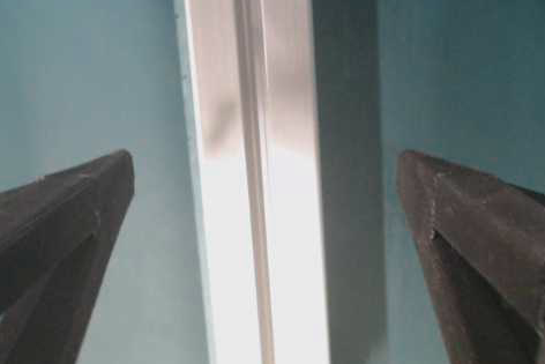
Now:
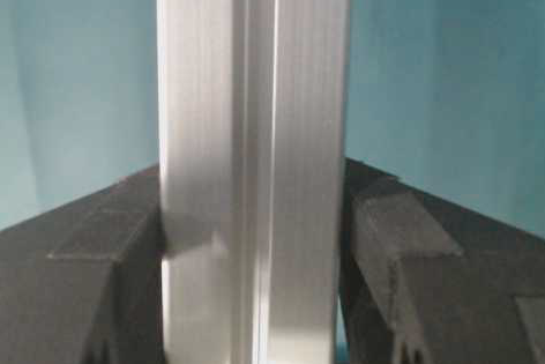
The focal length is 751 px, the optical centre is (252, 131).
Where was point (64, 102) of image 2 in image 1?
out of view
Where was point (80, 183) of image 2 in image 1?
out of view
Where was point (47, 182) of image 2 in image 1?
out of view
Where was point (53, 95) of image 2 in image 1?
out of view
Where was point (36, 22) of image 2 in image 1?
out of view
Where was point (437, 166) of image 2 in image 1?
out of view
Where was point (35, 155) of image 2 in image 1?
out of view
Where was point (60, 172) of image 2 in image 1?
out of view
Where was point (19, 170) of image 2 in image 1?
out of view
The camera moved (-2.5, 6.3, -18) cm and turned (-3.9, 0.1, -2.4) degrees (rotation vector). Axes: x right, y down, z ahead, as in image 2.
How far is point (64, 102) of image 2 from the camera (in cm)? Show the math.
Same point in image 1: out of view, so can't triangulate
Depth by eye ≈ 44.0 cm
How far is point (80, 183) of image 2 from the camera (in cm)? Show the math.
Same point in image 1: out of view, so can't triangulate
Depth by eye ≈ 45.7 cm
